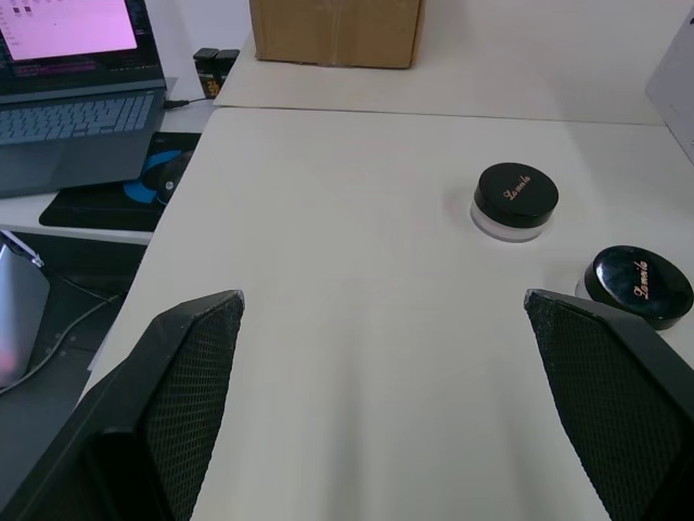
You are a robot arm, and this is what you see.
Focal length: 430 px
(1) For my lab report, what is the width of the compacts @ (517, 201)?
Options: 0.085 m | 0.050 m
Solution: 0.050 m
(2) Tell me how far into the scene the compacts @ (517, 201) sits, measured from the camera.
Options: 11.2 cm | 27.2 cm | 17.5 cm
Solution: 27.2 cm
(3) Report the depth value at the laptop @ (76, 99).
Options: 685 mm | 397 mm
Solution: 685 mm
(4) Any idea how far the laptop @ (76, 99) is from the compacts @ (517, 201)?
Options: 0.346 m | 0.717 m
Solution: 0.717 m
